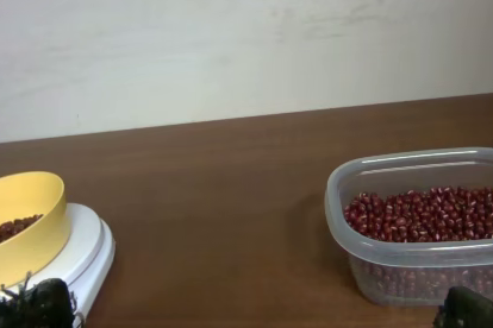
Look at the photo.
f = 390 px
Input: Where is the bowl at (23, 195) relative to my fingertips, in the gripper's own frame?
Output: 22.7 cm to the left; 11.1 cm down; 24.6 cm forward
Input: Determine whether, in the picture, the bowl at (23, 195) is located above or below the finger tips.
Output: above
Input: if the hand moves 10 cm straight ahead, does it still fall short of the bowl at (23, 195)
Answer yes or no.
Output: yes
